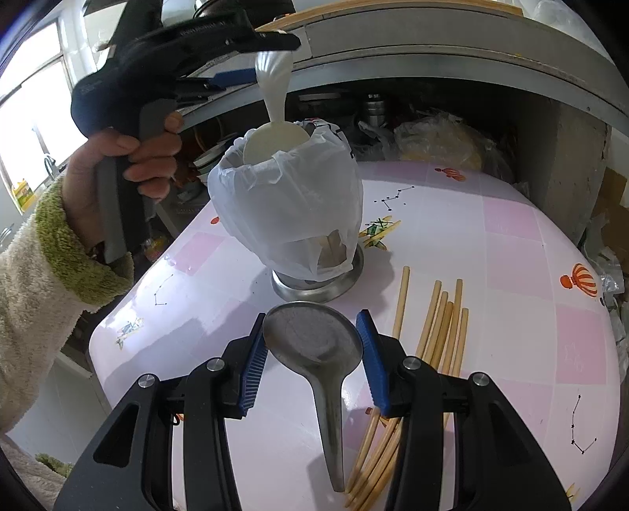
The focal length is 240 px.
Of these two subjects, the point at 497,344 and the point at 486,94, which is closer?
the point at 497,344

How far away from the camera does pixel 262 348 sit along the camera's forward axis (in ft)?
0.33

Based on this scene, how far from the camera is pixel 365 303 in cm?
25.0

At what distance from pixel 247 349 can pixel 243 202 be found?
116mm

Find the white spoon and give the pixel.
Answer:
(275, 75)

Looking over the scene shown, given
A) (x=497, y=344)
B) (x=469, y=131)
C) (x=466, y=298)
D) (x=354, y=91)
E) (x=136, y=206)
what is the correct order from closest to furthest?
1. (x=136, y=206)
2. (x=497, y=344)
3. (x=466, y=298)
4. (x=469, y=131)
5. (x=354, y=91)

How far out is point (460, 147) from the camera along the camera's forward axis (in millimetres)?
367

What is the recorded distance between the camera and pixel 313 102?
0.68m

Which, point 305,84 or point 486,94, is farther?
point 486,94

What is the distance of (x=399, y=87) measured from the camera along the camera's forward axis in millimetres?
589

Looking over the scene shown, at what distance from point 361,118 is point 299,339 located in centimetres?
82.2

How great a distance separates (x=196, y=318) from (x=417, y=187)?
39.2 cm

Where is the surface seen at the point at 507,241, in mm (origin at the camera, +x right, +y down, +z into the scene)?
(260, -24, 243)

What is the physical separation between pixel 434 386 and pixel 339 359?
0.05m

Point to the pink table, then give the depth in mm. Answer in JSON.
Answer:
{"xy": [511, 244], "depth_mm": 238}

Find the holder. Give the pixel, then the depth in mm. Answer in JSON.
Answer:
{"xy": [287, 204], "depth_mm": 163}

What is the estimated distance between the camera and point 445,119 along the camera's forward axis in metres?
0.37

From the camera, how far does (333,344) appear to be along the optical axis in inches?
4.06

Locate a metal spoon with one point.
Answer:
[315,350]

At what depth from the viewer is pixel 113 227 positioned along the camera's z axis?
126 millimetres

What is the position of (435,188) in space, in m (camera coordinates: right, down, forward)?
(0.205, -0.118, 0.350)
